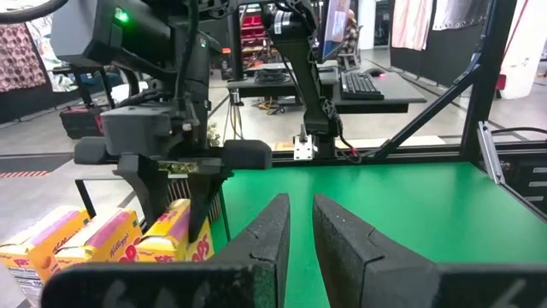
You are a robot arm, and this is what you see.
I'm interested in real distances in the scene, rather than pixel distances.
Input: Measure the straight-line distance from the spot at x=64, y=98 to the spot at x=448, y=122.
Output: 6.227 m
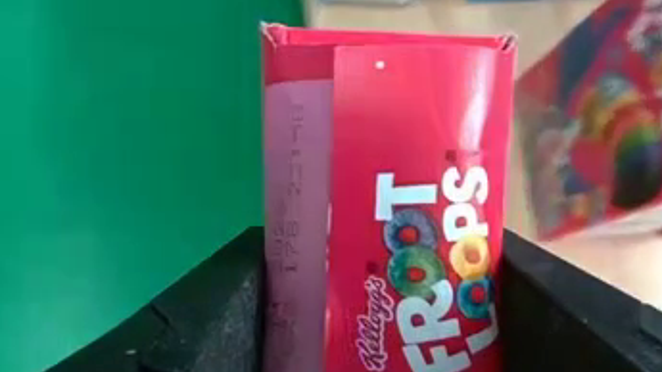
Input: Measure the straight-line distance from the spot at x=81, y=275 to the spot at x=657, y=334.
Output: 0.246 m
